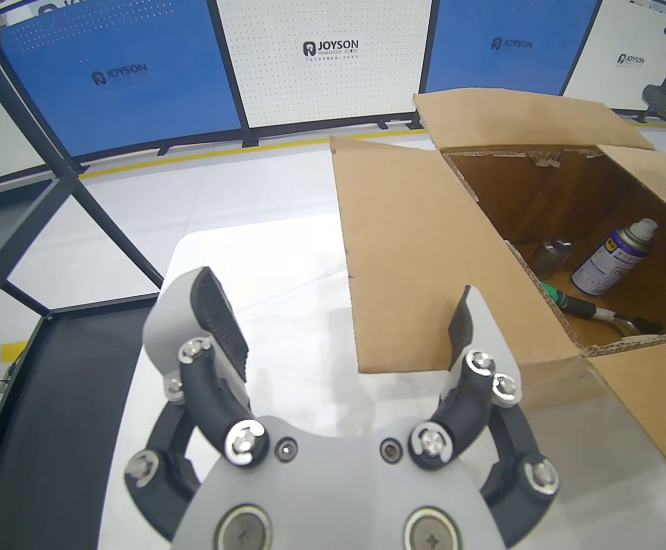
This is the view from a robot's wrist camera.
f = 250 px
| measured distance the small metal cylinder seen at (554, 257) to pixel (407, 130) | 8 feet |
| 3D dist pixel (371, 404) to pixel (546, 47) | 11 feet |
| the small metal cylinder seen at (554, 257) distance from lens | 1 foot |
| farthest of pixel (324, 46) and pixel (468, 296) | Pixel (324, 46) |
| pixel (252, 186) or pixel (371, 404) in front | Pixel (371, 404) |
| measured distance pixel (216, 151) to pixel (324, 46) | 4 feet |
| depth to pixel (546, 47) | 6 feet |
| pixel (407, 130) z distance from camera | 7 feet |
